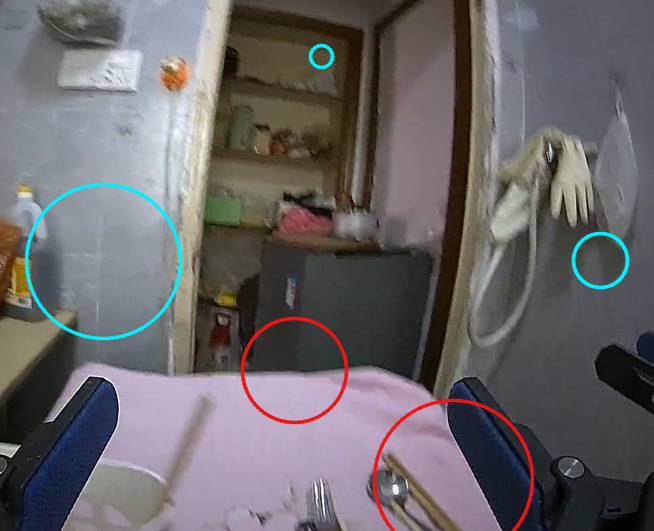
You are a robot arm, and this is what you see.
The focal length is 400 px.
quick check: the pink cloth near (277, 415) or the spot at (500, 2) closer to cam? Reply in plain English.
Looks like the pink cloth near (277, 415).

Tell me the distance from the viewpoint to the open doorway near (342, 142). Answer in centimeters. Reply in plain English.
The camera is 213.3 centimeters from the open doorway near (342, 142).

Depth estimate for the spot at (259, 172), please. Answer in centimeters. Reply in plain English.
The camera is 210.7 centimeters from the spot at (259, 172).

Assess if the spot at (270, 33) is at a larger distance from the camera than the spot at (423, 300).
yes

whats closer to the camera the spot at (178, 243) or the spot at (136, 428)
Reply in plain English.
Going with the spot at (136, 428).

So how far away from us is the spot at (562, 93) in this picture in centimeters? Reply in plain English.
Its depth is about 82.9 centimeters.

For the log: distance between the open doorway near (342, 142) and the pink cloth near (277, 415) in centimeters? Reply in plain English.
About 189.2 centimeters apart.

